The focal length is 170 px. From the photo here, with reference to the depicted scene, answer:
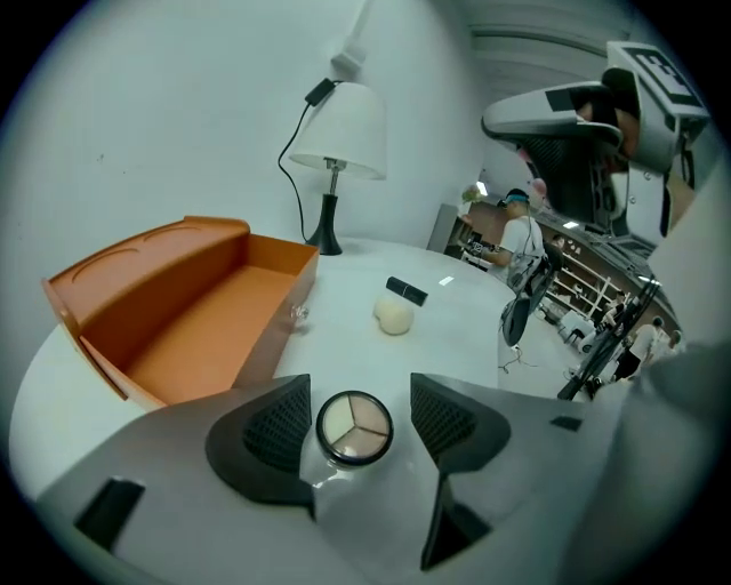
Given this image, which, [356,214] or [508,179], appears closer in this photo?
[356,214]

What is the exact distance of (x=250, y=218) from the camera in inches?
14.51

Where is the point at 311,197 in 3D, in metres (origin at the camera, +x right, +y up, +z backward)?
(-0.152, 0.281, -0.456)

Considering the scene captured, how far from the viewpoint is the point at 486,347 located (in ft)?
0.71

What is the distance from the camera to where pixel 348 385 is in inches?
5.30

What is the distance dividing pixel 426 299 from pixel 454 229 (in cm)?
111.2

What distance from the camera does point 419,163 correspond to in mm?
728

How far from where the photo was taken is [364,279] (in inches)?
12.88

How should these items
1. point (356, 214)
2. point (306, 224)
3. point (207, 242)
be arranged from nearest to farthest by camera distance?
point (207, 242), point (306, 224), point (356, 214)

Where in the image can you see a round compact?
[355, 426]

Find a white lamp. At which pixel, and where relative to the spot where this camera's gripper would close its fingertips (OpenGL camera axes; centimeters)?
(337,138), offset (-5.2, 31.8, -12.6)

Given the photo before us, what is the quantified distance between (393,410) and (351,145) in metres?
0.37

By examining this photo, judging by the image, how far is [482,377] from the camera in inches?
6.51

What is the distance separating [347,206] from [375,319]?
1.616 feet

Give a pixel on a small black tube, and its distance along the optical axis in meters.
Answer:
(408, 291), 0.287 meters

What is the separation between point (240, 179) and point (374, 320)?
42.4 cm

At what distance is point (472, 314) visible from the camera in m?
0.30

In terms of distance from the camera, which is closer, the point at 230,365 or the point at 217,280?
the point at 230,365

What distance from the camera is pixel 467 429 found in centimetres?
4.3

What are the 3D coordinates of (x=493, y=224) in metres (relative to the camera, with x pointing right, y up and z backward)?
(3.870, 2.047, -4.228)

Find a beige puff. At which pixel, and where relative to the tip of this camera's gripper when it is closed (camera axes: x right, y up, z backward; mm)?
(394,317), offset (27, 27, -83)
